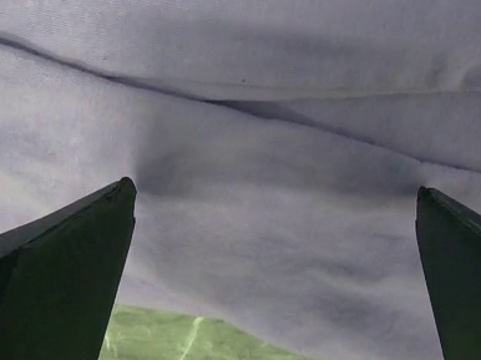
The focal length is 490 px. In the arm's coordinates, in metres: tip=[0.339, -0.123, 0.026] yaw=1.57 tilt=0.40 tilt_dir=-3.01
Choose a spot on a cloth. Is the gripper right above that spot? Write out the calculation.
Cloth: at (288, 31)
Spot straight below the gripper: (278, 171)
Gap right in the picture ≈ 0.003 m
Gap up in the picture ≈ 0.048 m
Picture right, in the arm's axes = (cos(yaw), sin(yaw)) = (cos(1.57), sin(1.57)) = (0.001, 1.000)
Picture up, in the arm's axes = (-sin(yaw), cos(yaw)) = (-1.000, 0.001)
Move = gap right × picture right + gap up × picture up = 0.003 × (0.001, 1.000) + 0.048 × (-1.000, 0.001) = (-0.048, 0.003) m
Goal = tip + move = (0.339, -0.123) + (-0.048, 0.003) = (0.291, -0.120) m
Distance to move = √((-0.048)² + 0.003²) = 0.048 m
Lined up (within 0.02 m)? 0.048 ≥ 0.02, so no
